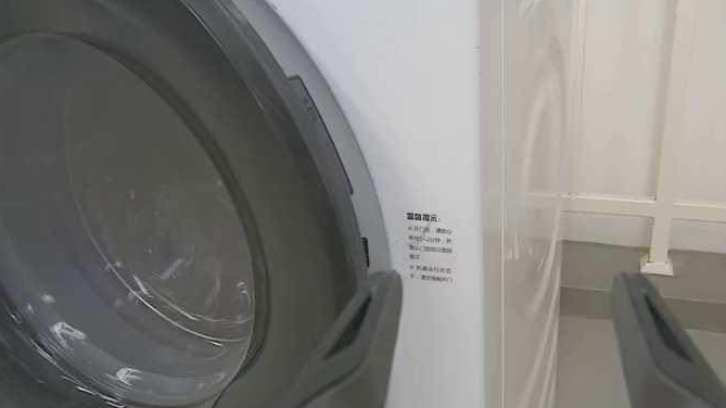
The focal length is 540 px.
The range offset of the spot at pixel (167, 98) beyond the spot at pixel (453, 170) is 48 millimetres.
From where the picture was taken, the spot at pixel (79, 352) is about 533 millimetres away.
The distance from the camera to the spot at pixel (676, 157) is 930 millimetres.
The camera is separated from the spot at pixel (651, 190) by 1029 millimetres.
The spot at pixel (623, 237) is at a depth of 1106 millimetres.
